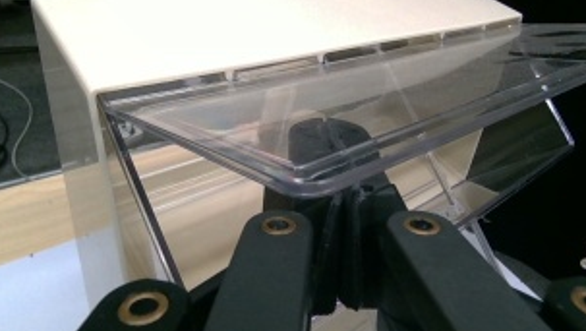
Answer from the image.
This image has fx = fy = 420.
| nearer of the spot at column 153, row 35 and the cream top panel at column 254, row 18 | spot at column 153, row 35 |
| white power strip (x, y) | not found |
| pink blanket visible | false |
